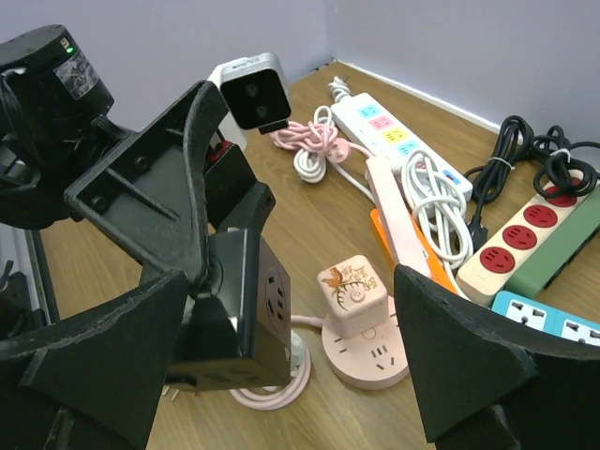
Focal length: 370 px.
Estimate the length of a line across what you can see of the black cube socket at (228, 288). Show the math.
Physical size ≈ 7.4 cm
Edges: (228, 232), (228, 388)
Apparent size = 388 - 232 = 156 px
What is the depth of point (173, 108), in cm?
19.9
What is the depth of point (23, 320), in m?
0.501
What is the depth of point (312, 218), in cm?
54.7
